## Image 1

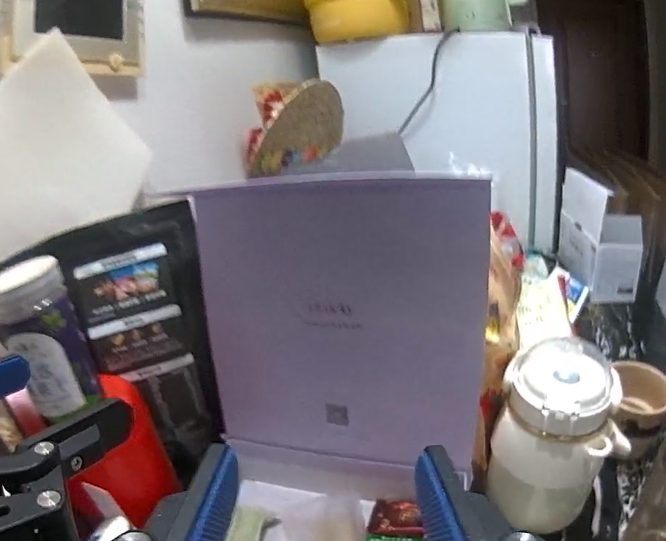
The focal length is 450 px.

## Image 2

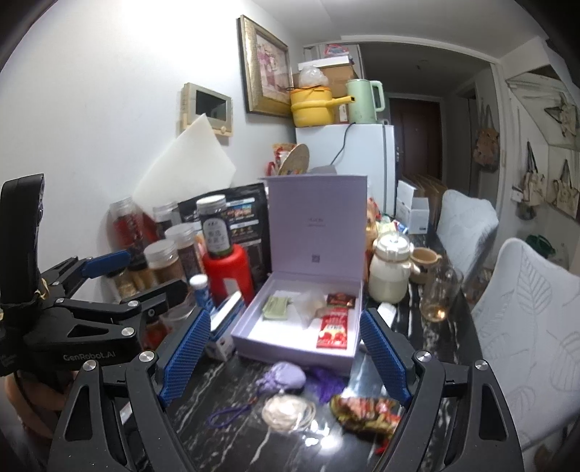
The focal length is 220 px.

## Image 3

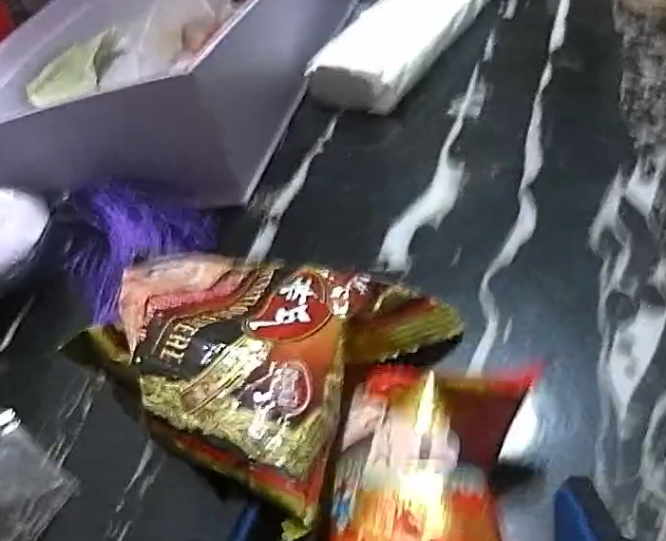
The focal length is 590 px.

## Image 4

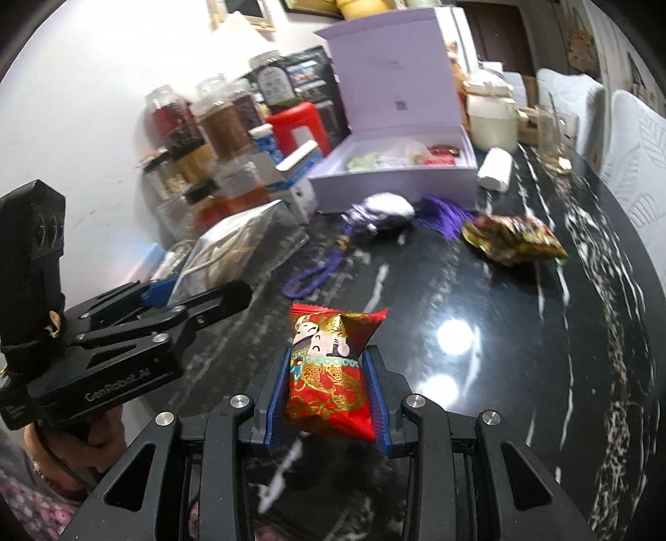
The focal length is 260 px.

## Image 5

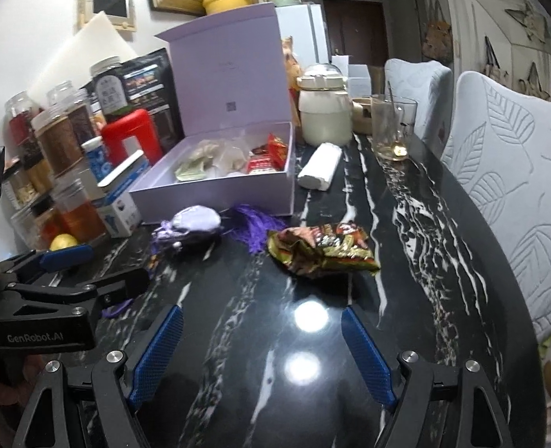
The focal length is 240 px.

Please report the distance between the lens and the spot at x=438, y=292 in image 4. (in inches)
8.1 inches.
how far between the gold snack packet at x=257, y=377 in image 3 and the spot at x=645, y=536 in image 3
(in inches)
3.5 inches.
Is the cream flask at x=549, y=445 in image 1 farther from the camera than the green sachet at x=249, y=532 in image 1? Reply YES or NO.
NO.
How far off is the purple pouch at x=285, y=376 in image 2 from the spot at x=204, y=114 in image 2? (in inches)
26.8 inches.
